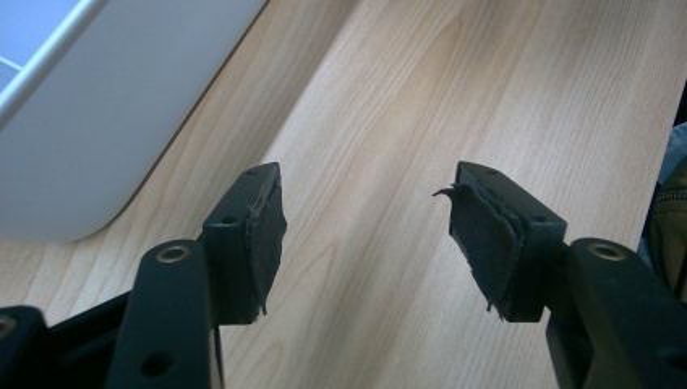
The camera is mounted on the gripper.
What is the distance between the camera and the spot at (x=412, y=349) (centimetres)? Estimated at 15.0 cm.
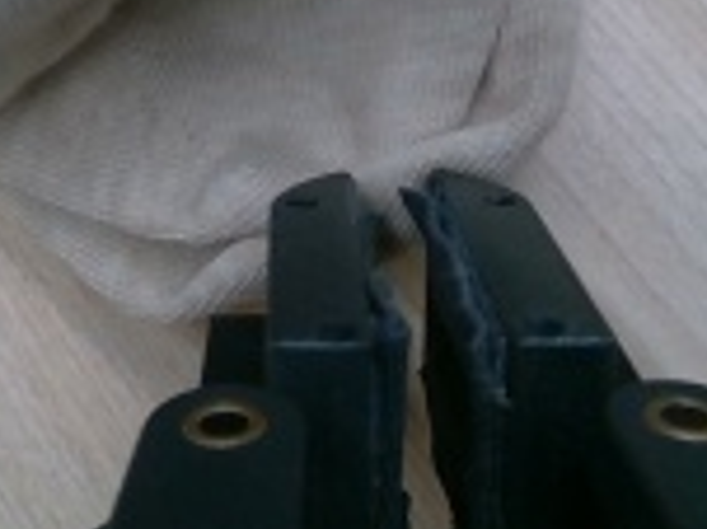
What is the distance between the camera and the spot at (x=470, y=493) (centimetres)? Estimated at 7.0 cm.
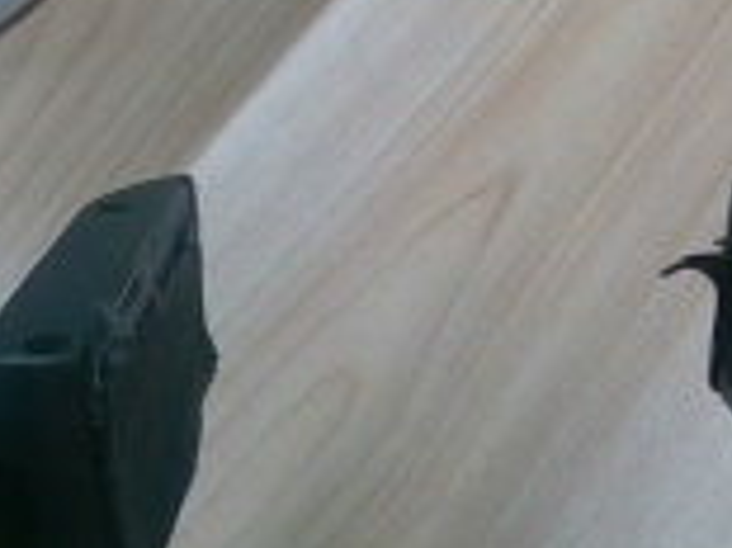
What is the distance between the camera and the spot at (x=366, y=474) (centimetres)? Estimated at 17.5 cm.
